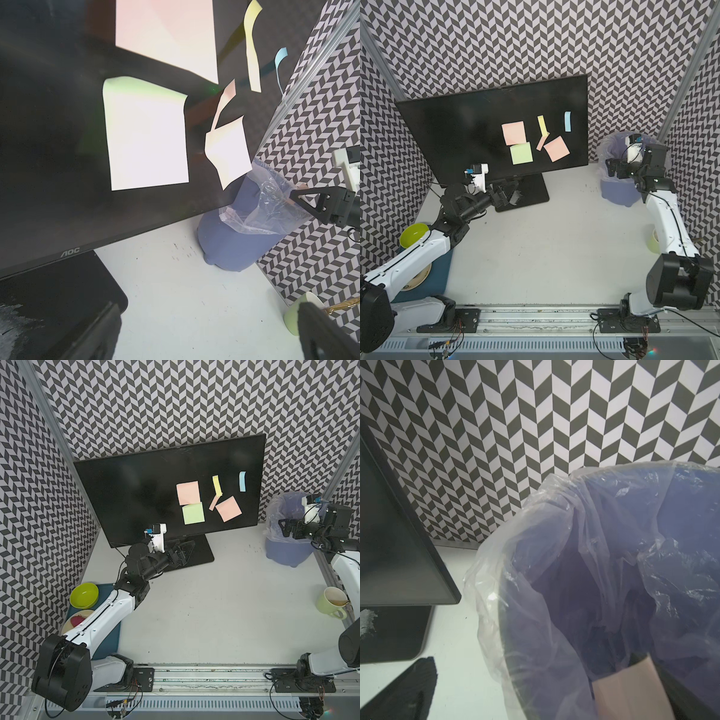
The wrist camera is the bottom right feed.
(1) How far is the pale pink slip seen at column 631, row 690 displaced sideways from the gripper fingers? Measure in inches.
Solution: Best guess: 1.4 inches right.
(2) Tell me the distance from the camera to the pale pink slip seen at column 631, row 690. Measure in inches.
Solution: Maybe 2.7 inches.
